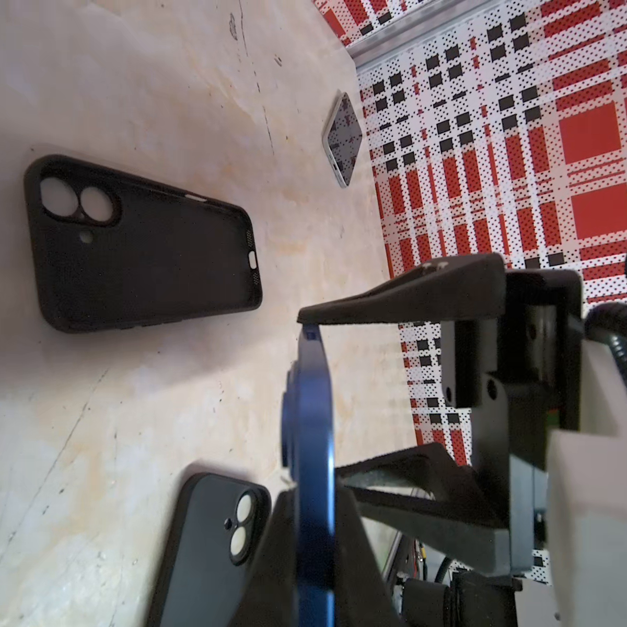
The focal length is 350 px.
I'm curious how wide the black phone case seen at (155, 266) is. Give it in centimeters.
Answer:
~8 centimeters.
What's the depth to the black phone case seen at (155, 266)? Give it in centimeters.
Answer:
~20 centimeters.
